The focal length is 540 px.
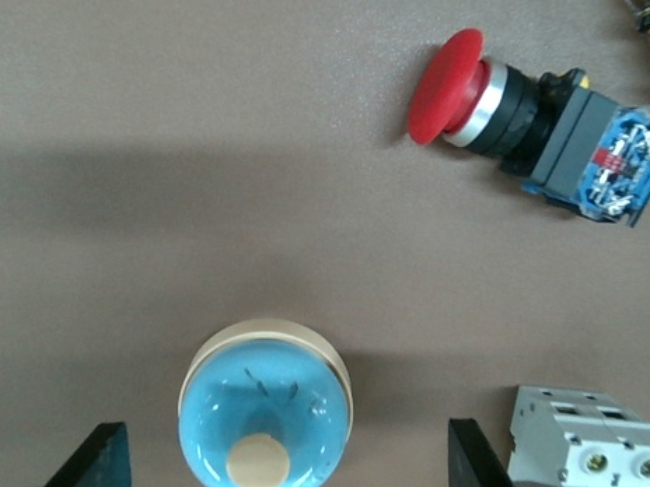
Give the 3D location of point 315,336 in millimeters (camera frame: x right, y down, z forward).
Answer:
(-3, 34, 201)

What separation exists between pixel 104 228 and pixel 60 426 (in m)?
0.080

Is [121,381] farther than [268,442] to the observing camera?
Yes

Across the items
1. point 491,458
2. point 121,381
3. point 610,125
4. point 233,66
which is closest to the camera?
point 491,458

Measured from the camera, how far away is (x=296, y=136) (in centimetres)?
18.9

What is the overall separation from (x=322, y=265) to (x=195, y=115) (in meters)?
0.069

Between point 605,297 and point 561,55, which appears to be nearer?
point 561,55

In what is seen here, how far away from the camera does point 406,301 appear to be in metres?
0.203

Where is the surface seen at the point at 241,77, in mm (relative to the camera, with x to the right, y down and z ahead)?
(-29, -57, 184)

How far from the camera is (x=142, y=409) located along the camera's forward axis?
0.208 m

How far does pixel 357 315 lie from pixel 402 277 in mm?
22

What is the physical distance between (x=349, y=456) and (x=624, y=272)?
128mm

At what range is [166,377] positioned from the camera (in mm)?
206

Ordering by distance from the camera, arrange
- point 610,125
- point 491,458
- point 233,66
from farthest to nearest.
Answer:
point 233,66 > point 610,125 > point 491,458

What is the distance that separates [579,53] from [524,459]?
0.147 metres

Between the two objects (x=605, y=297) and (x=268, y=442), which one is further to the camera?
(x=605, y=297)

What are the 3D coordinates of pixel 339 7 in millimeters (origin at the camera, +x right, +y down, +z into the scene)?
(5, -80, 181)

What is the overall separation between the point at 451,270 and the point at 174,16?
5.20 inches

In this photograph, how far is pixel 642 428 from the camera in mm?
185

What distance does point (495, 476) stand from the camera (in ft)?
0.388

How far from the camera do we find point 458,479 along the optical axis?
0.137m

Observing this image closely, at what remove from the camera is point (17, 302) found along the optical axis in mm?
197

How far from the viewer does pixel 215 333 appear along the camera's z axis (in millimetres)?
203
